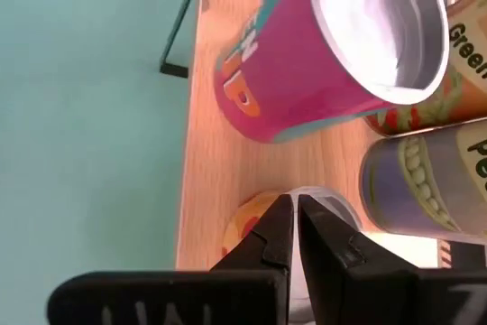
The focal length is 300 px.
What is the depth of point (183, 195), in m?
0.139
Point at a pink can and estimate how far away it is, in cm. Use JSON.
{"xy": [319, 63], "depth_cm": 8.7}
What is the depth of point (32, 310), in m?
0.217
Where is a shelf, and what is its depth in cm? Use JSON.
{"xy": [212, 162], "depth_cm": 14.6}
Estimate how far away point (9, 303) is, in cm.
21.2
